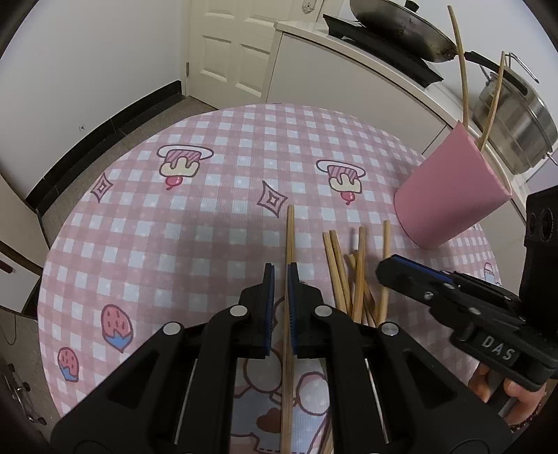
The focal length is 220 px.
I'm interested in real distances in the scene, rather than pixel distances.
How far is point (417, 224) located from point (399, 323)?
0.092 meters

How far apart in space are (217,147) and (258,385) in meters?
0.194

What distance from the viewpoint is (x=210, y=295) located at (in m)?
0.126

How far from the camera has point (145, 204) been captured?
0.477ft

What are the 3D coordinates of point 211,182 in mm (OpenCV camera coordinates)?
(-56, -27, 168)

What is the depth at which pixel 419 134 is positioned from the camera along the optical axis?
34.3 centimetres

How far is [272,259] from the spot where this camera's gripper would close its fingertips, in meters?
0.019

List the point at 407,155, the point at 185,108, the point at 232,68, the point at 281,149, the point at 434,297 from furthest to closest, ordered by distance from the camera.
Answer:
the point at 185,108
the point at 232,68
the point at 407,155
the point at 281,149
the point at 434,297

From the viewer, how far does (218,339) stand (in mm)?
63

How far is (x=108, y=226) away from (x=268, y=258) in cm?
12.8

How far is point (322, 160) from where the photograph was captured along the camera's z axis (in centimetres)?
20.9

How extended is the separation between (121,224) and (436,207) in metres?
0.257

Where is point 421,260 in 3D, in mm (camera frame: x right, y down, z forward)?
(138, 44, 176)

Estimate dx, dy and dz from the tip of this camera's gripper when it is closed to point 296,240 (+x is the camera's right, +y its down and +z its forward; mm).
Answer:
(12, -16, 29)

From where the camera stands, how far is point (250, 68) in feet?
3.131

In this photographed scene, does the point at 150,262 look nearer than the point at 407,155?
Yes

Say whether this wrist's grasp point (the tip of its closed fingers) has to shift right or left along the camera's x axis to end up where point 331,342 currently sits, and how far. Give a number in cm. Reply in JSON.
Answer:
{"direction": "right", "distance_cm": 1.7}

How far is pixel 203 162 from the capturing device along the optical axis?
0.177 meters

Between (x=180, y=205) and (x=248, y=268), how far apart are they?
70mm

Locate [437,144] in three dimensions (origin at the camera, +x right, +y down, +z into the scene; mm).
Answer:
(313, -142, 331)

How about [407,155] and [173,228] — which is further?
[407,155]

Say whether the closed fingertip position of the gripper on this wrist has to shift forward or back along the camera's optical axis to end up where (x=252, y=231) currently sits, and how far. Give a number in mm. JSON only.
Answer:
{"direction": "forward", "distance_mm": 25}

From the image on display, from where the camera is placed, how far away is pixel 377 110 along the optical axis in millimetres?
362

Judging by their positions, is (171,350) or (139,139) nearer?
(171,350)

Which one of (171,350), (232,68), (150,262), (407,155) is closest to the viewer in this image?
(171,350)

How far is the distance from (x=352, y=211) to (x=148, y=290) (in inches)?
6.85

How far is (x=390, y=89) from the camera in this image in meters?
0.316
